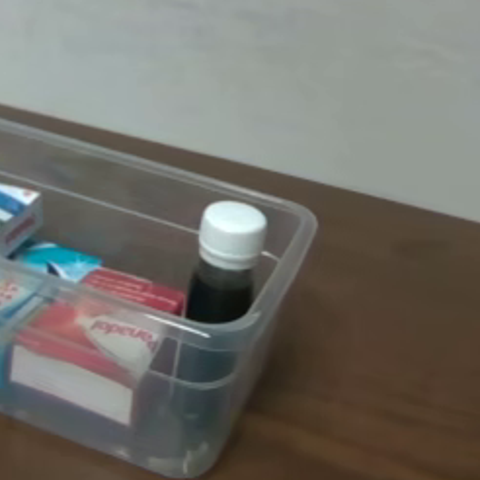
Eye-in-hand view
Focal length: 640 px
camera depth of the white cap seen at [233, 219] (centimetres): 28.4
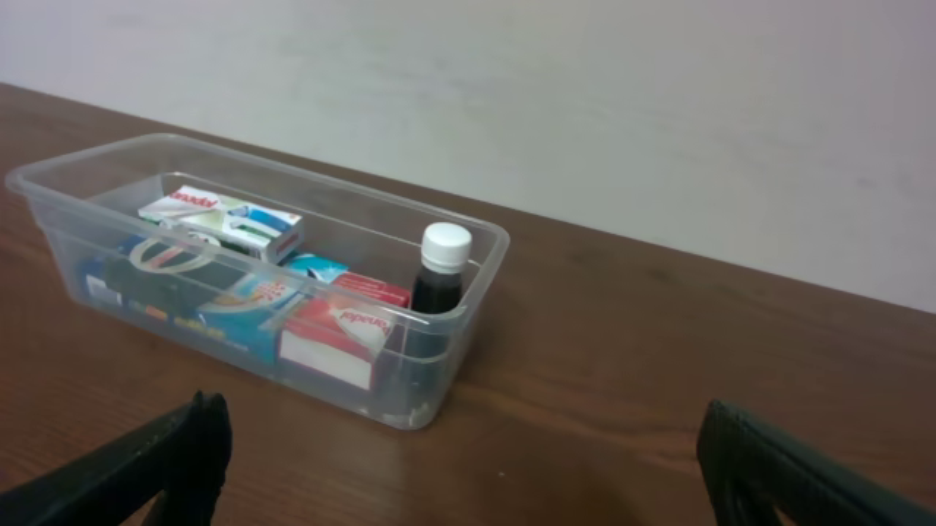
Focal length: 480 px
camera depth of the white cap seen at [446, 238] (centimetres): 28.2
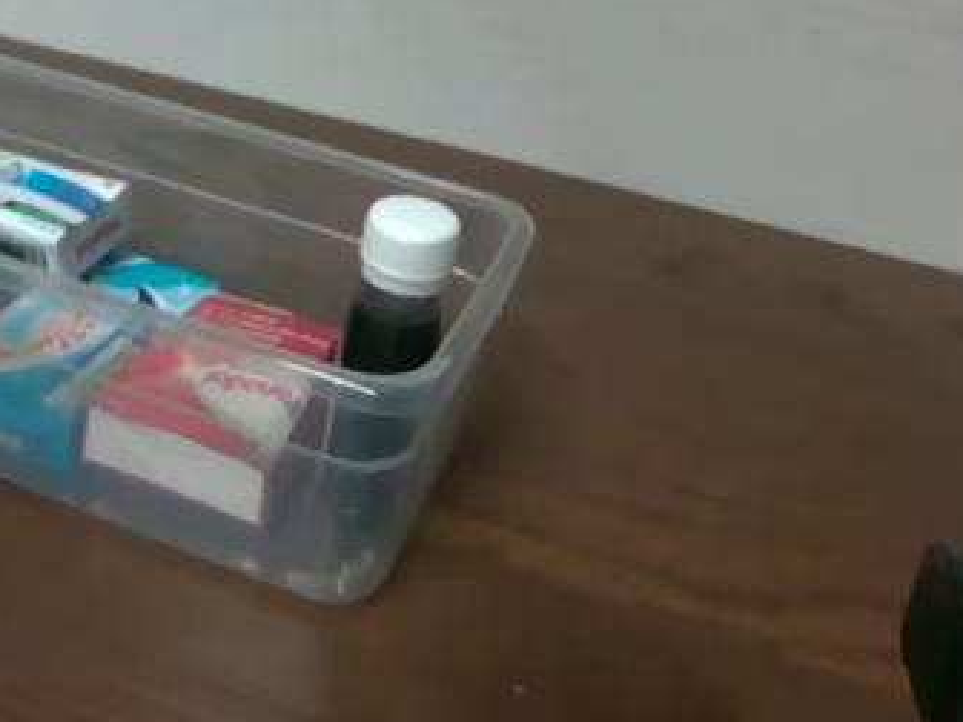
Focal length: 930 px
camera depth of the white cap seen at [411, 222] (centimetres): 28.4
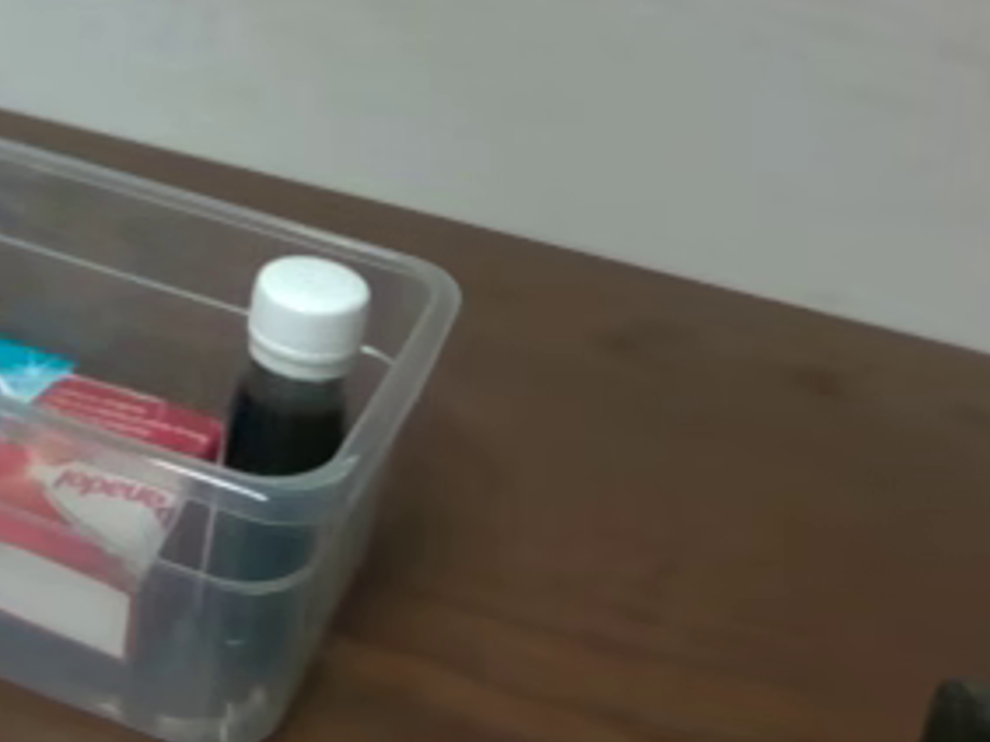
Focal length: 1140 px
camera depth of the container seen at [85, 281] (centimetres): 38.0
